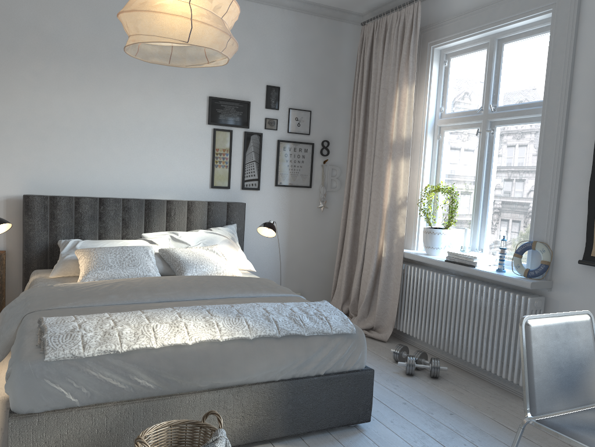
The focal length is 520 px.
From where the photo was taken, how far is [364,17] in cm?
475

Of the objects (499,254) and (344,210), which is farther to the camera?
(344,210)

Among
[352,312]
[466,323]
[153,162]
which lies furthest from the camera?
[352,312]

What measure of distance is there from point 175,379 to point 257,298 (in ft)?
3.22

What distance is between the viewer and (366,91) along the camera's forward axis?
14.5 ft

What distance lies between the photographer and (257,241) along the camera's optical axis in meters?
4.66

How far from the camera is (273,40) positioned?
451cm

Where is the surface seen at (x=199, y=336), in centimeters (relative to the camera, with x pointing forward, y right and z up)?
(224, -43, -45)

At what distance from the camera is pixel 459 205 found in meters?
3.93

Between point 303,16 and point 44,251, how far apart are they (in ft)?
9.62

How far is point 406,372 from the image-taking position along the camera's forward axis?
11.3ft

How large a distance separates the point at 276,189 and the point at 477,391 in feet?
7.88

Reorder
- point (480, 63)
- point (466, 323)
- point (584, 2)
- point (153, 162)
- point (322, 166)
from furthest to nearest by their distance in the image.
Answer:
point (322, 166), point (153, 162), point (480, 63), point (466, 323), point (584, 2)

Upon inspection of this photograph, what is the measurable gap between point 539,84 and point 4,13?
367cm

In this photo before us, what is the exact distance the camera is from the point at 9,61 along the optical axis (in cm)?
366

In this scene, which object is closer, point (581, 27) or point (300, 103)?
point (581, 27)

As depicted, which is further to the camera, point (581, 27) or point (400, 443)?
point (581, 27)

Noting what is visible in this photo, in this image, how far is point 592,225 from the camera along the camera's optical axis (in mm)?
2820

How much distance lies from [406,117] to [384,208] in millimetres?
723

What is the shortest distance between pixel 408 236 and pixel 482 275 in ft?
3.30

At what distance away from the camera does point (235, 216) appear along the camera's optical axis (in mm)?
4362

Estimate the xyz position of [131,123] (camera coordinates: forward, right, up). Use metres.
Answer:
(4.07, -1.31, 0.86)

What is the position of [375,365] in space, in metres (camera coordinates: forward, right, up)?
(3.63, 0.55, -0.93)
